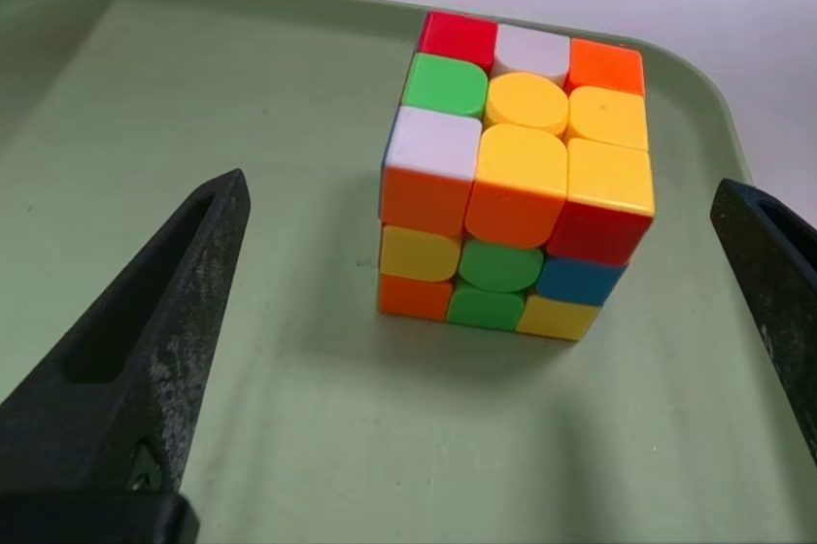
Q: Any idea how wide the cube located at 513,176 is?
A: 5.5 cm
